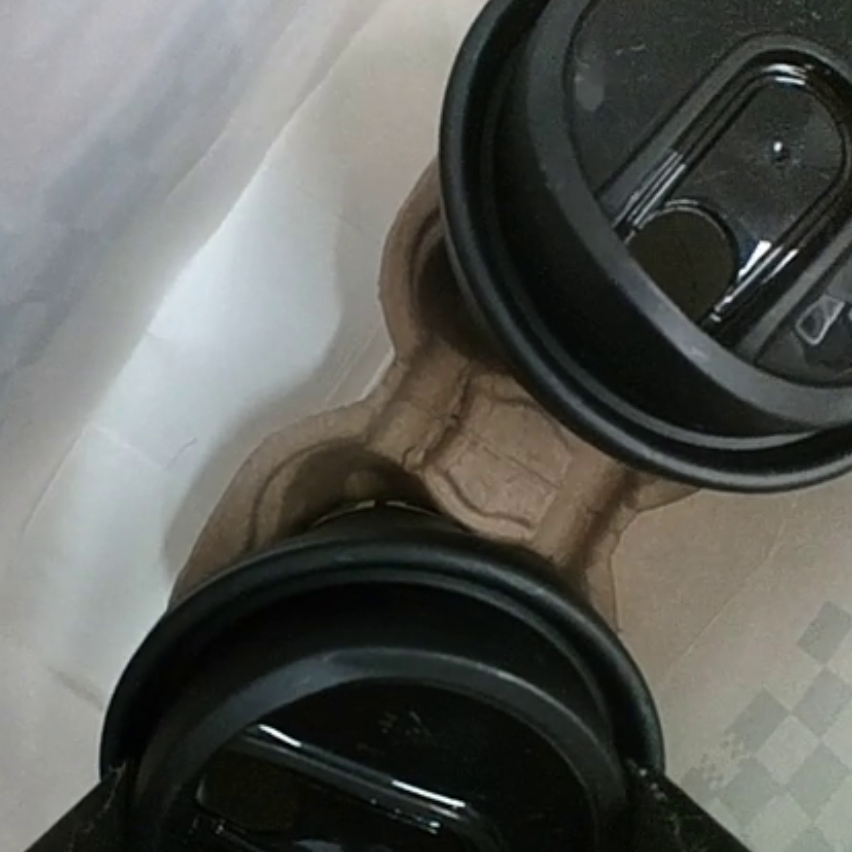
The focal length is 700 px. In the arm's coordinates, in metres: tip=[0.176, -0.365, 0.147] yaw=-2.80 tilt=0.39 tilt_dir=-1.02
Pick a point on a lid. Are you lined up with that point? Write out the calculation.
Lid: pixel (383, 727)
Where the gripper would land: (381, 809)
Error right in the picture ≈ 0.002 m
Error up in the picture ≈ 0.020 m
Picture right, in the arm's axes = (cos(yaw), sin(yaw)) = (cos(-2.80), sin(-2.80)) = (-0.942, -0.335)
Picture up, in the arm's axes = (-sin(yaw), cos(yaw)) = (0.335, -0.942)
Move = error right * picture right + error up * picture up = 0.002 * (-0.942, -0.335) + 0.020 * (0.335, -0.942) = (0.005, -0.020) m
Target = tip + move = (0.176, -0.365) + (0.005, -0.020) = (0.181, -0.385) m
Length of the move = sqrt(0.005^2 + (-0.020)^2) = 0.021 m
Lined up (within 0.02 m)? 0.021 >= 0.02, so no
